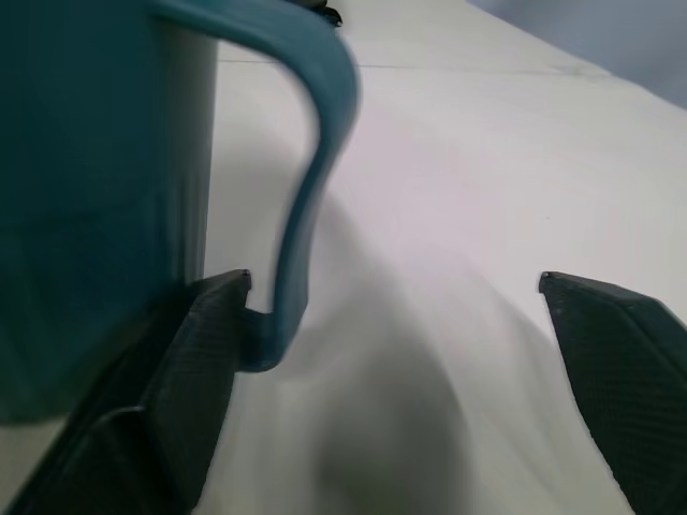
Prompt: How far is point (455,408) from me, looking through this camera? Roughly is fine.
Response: Roughly 4 in from the viewpoint.

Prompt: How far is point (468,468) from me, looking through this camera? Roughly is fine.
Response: Roughly 4 in from the viewpoint.

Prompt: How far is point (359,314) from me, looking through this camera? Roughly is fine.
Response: Roughly 5 in from the viewpoint.

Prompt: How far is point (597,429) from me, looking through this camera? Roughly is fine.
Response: Roughly 3 in from the viewpoint.

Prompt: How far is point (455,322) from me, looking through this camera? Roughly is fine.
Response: Roughly 5 in from the viewpoint.

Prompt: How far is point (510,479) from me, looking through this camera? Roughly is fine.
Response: Roughly 4 in from the viewpoint.

